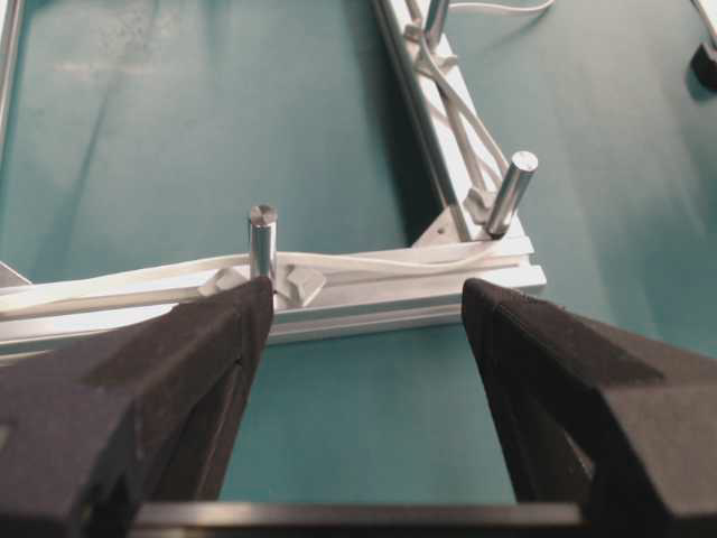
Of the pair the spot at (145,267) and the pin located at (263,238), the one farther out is the spot at (145,267).
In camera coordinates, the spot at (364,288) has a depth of 34.1 cm.
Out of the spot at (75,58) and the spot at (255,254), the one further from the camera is the spot at (75,58).
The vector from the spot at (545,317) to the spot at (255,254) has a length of 19.8 cm.
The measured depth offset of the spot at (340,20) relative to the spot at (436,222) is 13.4 cm.
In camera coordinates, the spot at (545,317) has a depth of 12.4 cm.
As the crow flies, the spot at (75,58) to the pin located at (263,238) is 24.8 cm.
